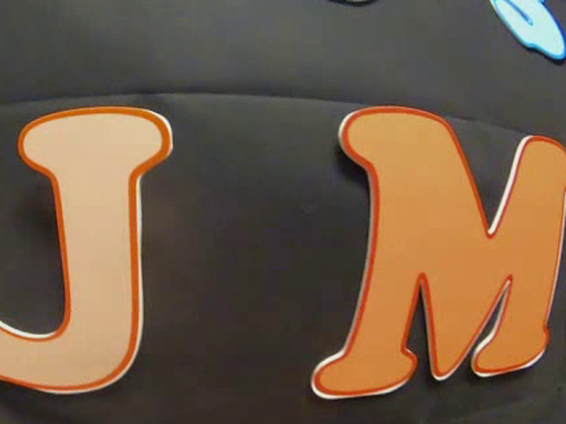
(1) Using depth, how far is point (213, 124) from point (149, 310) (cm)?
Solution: 20.8
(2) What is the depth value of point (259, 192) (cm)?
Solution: 39.5
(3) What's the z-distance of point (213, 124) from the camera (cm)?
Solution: 38.4
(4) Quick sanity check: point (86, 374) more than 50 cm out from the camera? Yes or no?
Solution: No.
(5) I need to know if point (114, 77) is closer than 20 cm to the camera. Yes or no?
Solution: No.
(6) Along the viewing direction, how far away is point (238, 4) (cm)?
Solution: 42.0
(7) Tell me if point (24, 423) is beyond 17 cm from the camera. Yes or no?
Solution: Yes.
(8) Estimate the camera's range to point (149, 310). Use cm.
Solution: 37.4
